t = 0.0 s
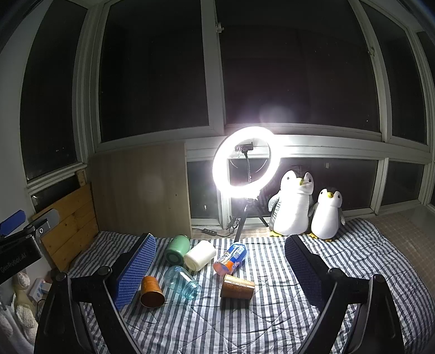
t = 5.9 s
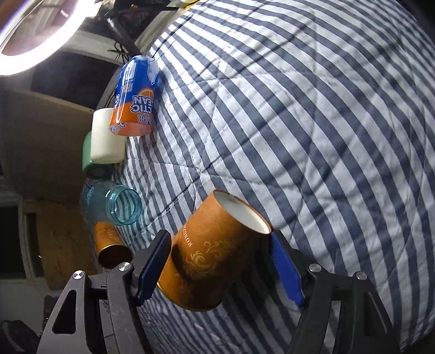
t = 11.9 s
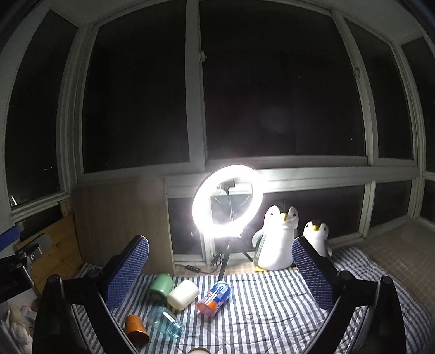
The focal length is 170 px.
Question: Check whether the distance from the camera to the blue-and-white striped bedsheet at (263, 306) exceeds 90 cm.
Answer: no

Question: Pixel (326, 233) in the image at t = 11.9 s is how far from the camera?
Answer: 54.6 cm

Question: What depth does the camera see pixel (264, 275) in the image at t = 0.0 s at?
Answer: 46.9 cm

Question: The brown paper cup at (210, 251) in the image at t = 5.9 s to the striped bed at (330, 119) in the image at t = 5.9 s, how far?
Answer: 13.2 cm

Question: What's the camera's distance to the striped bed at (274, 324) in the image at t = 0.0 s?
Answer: 29.7 cm

